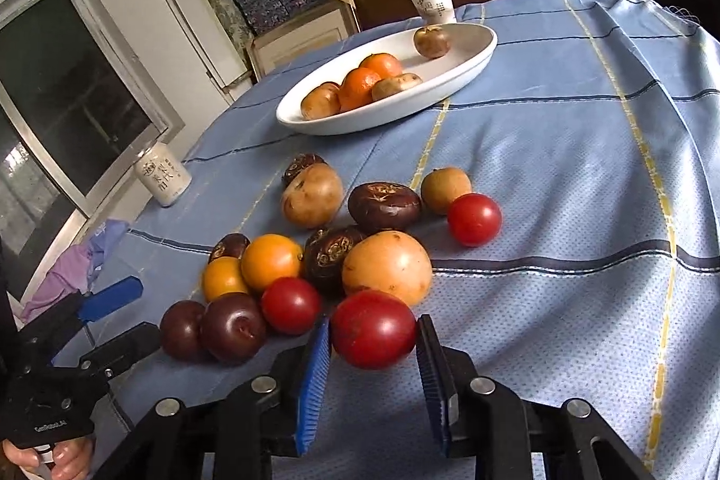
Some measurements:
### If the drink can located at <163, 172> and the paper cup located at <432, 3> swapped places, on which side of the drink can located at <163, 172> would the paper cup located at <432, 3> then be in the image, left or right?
Left

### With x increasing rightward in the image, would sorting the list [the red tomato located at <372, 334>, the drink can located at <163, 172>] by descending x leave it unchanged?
Yes

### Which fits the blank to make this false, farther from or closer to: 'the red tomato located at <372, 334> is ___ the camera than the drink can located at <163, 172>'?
Farther from

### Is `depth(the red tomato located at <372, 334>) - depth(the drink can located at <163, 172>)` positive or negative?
Negative

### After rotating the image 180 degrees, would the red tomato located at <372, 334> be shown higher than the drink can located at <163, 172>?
Yes

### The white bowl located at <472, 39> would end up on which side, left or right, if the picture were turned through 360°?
Right

